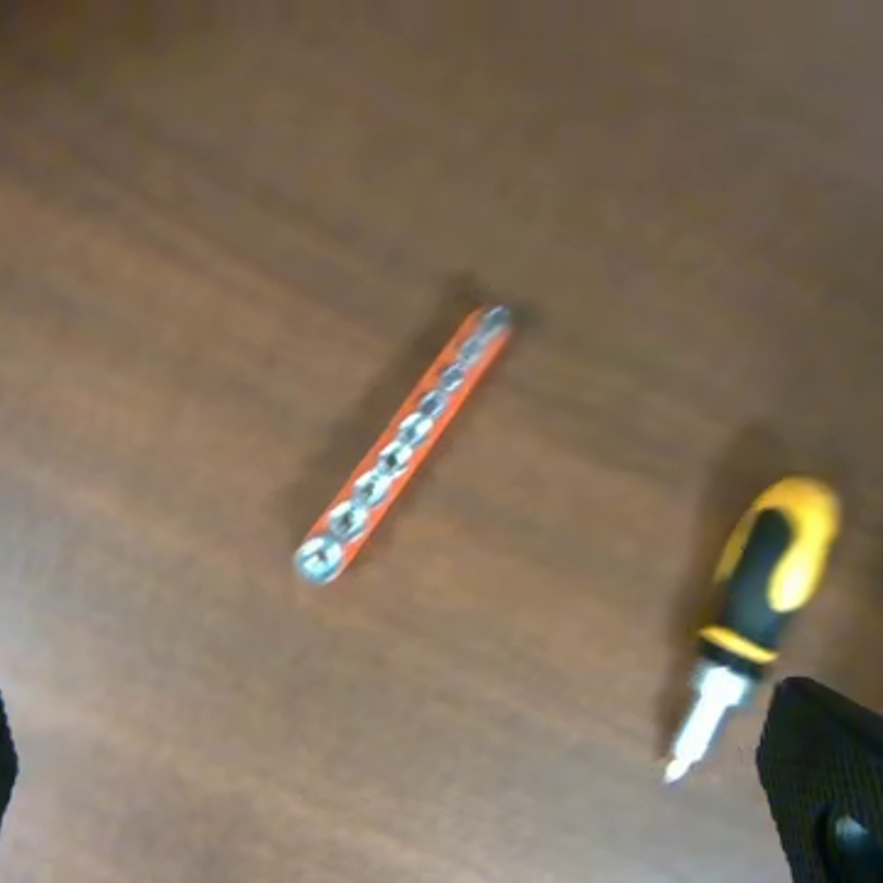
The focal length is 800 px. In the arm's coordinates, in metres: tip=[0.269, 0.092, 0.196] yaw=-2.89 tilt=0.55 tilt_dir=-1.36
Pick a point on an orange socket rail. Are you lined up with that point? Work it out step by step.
Orange socket rail: at (344, 528)
Spot straight below the gripper: (375, 584)
Error right in the image ≈ -0.012 m
Error up in the image ≈ 0.022 m
Image right, in the arm's axes = (cos(yaw), sin(yaw)) = (cos(-2.89), sin(-2.89)) = (-0.969, -0.249)
Image up, in the arm's axes = (-sin(yaw), cos(yaw)) = (0.249, -0.969)
Move = error right × image right + error up × image up = -0.012 × (-0.969, -0.249) + 0.022 × (0.249, -0.969) = (0.017, -0.018) m
Target = tip + move = (0.269, 0.092) + (0.017, -0.018) = (0.286, 0.074) m
Length of the move = √(0.017² + (-0.018)²) = 0.025 m
Lined up (within 0.02 m)? 0.025 ≥ 0.02, so no
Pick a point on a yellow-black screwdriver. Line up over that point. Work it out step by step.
Yellow-black screwdriver: at (778, 543)
Spot straight below the gripper: (375, 584)
Error right in the image ≈ 0.142 m
Error up in the image ≈ 0.017 m
Image right, in the arm's axes = (cos(yaw), sin(yaw)) = (cos(-2.89), sin(-2.89)) = (-0.969, -0.249)
Image up, in the arm's axes = (-sin(yaw), cos(yaw)) = (0.249, -0.969)
Move = error right × image right + error up × image up = 0.142 × (-0.969, -0.249) + 0.017 × (0.249, -0.969) = (-0.133, -0.052) m
Target = tip + move = (0.269, 0.092) + (-0.133, -0.052) = (0.136, 0.040) m
Length of the move = √((-0.133)² + (-0.052)²) = 0.143 m
Lined up already (within 0.02 m)? 0.143 ≥ 0.02, so no
